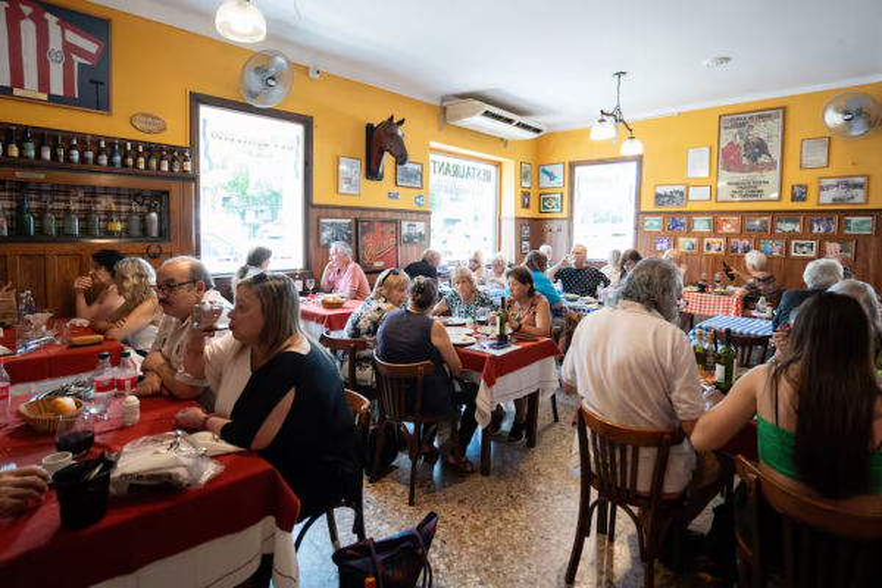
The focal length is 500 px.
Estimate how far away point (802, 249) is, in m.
7.105
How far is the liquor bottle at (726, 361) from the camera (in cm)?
247.5
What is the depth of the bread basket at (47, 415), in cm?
171.2
